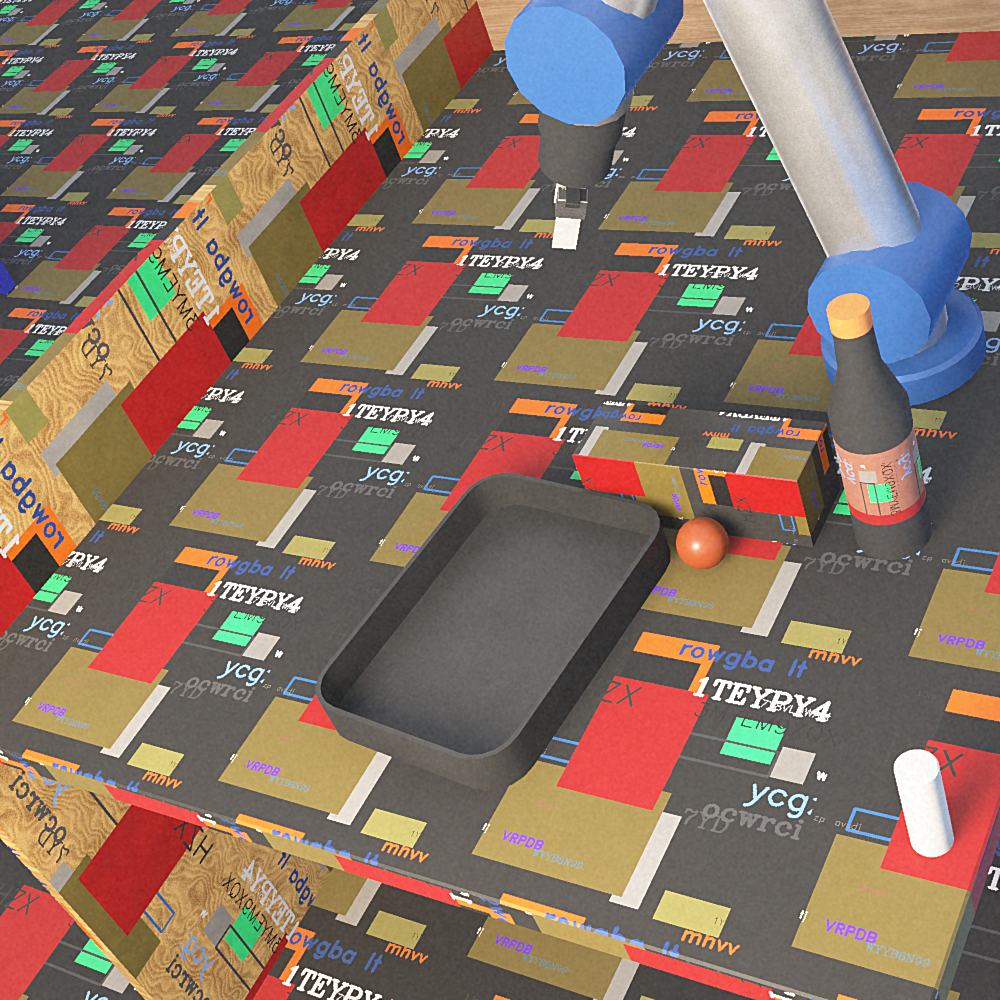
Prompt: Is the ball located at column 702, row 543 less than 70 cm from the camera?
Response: nope

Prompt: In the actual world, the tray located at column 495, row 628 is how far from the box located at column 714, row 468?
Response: About 23 cm apart.

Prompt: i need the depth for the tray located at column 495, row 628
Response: It's about 130 cm away.

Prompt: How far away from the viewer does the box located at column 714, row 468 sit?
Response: 125 cm.

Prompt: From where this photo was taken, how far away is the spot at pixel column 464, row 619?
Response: I'd say 132 cm.

